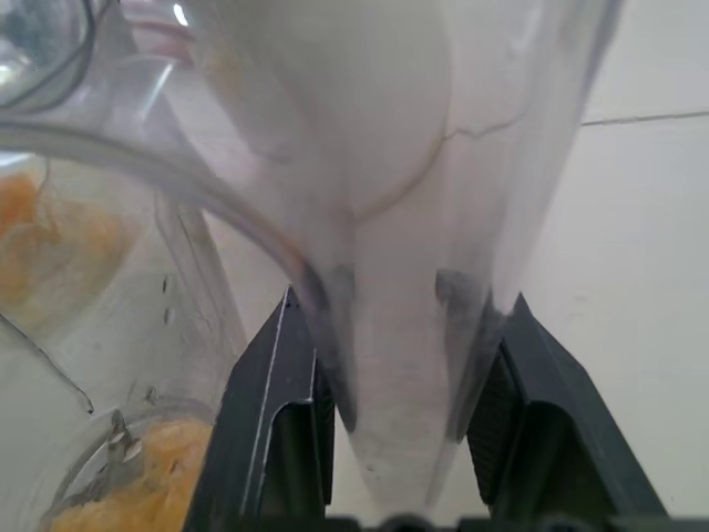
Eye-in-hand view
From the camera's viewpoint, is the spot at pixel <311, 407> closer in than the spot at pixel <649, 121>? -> yes
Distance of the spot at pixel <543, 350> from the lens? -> It's roughly 6.8 cm from the lens.
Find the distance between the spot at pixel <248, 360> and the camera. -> About 7.0 cm.
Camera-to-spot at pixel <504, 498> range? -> The spot at pixel <504, 498> sits about 6.8 cm away.
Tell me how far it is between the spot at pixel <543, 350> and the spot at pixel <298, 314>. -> Roughly 4.0 cm in a straight line.
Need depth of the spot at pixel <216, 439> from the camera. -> Close to 6.1 cm.
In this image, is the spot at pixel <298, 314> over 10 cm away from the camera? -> no
